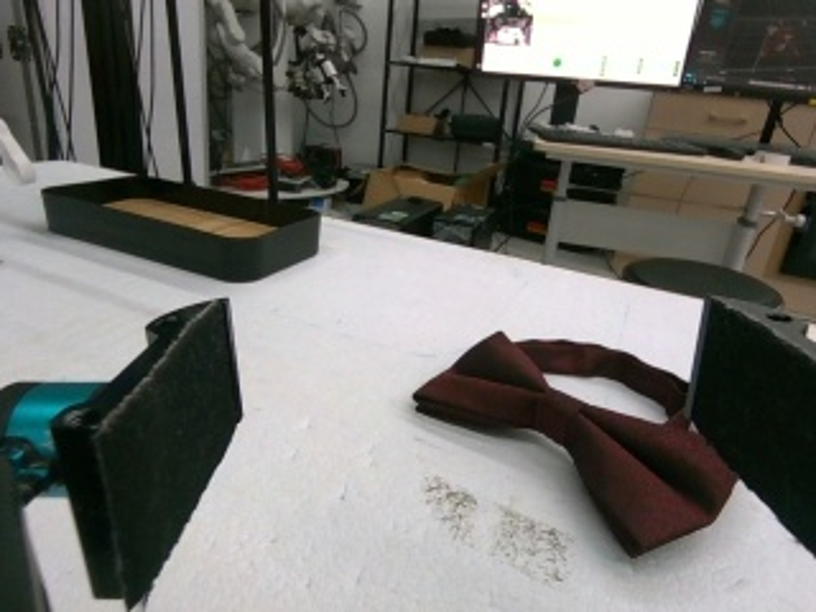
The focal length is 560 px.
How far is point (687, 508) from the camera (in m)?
0.172
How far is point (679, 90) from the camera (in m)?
1.596
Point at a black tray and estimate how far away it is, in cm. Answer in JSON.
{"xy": [238, 261], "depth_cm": 34.8}
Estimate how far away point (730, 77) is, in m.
1.564
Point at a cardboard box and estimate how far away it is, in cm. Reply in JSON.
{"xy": [404, 182], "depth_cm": 269.5}
